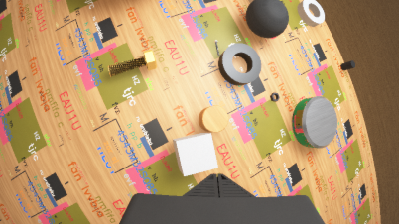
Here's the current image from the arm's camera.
How far is the bolt at pixel 128,66 displaced sideways from the gripper fingers? In m, please. Use a full sentence.
The left-right offset of the bolt at pixel 128,66 with respect to the end effector is 0.109 meters left.
The roll of tape at pixel 249,60 is the target. How far do I shift sideways and vertically to align? In m, please. Use a full sentence.
Relative to where the gripper currently aims, the roll of tape at pixel 249,60 lies 0.054 meters right and 0.089 meters up.
If the jaws kept going straight ahead, would they pass within 0.01 meters of the block at pixel 195,154?
no
